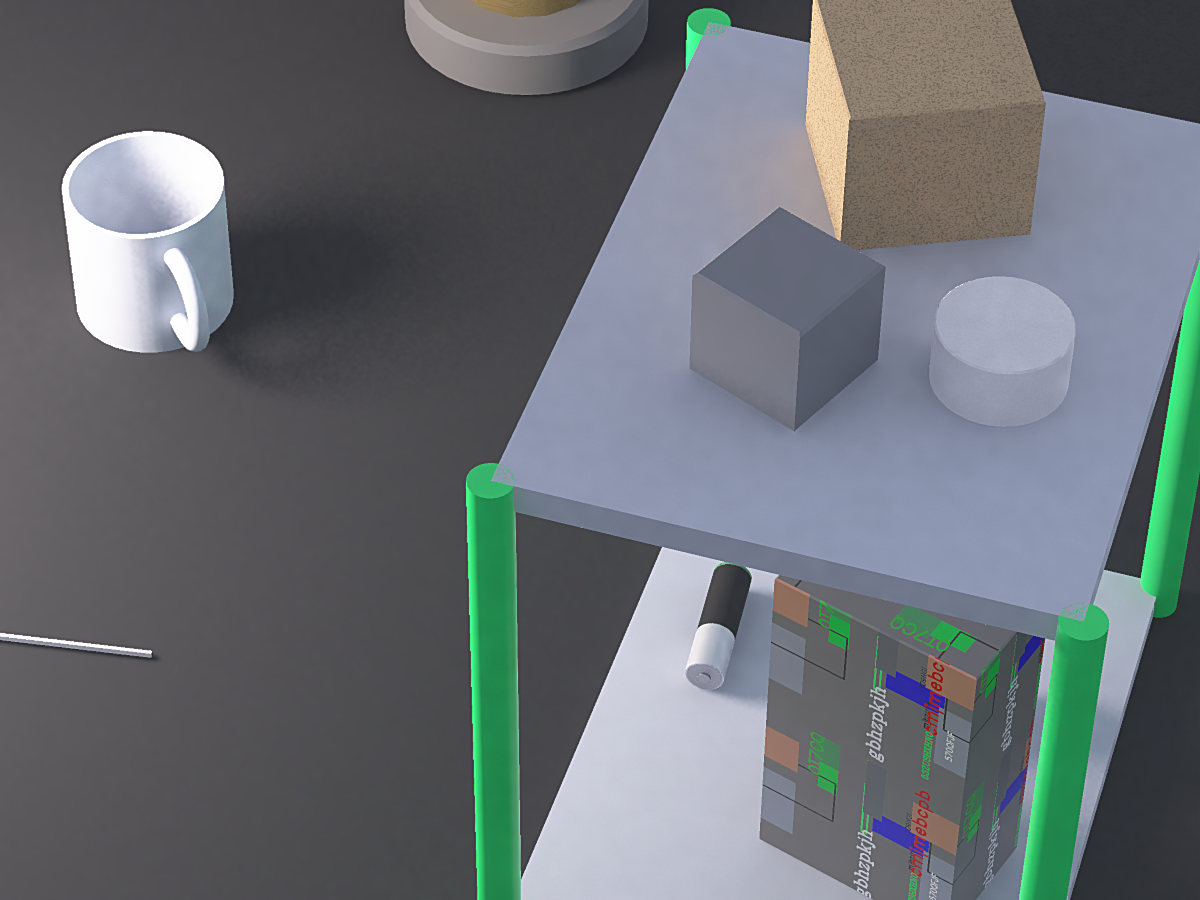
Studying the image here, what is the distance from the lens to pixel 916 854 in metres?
1.597

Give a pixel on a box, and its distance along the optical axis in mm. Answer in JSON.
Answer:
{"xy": [895, 742], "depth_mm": 1558}

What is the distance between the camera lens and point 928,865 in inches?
62.87

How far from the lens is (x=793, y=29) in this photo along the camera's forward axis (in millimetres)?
2077

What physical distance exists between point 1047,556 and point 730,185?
0.236 meters

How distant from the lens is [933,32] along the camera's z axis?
150.2cm

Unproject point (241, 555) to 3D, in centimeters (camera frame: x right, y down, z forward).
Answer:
(-17.2, 5.1, 179.7)

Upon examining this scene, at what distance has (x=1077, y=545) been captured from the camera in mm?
1403

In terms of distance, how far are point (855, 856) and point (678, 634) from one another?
0.550ft

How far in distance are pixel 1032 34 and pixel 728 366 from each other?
170.7 cm

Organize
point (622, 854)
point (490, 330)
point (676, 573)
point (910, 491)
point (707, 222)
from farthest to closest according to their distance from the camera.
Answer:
point (490, 330) > point (676, 573) > point (622, 854) > point (707, 222) > point (910, 491)

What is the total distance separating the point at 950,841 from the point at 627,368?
0.862ft

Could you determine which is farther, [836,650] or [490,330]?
[490,330]

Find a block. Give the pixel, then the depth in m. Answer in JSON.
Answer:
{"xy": [786, 317], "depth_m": 1.413}

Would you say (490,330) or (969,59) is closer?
(969,59)

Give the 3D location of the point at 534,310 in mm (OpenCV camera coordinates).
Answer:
(-33, -71, 1918)

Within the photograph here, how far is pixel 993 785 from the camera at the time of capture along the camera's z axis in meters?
1.585

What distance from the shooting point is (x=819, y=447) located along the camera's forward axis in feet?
4.719

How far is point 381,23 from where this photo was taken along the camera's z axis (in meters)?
2.079
